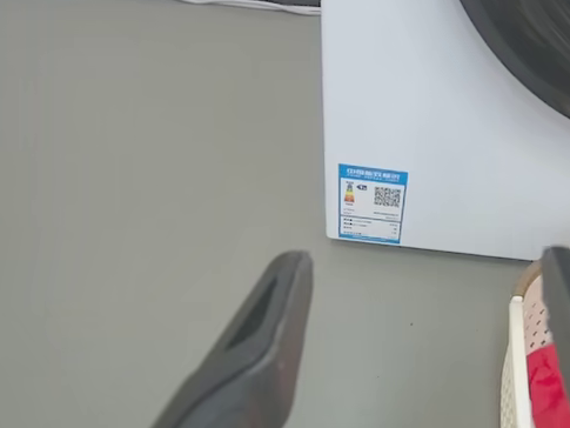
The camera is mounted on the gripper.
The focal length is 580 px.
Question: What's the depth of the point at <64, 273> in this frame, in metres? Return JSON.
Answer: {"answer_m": 0.673}

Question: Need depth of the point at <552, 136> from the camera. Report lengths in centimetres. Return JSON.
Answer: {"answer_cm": 46.3}

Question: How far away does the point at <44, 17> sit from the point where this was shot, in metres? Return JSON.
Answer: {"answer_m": 0.998}

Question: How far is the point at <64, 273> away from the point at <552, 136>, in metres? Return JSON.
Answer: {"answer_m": 0.514}

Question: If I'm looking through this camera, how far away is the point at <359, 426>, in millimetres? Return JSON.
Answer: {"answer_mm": 530}

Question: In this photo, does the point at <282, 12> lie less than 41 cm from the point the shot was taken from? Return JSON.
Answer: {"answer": false}

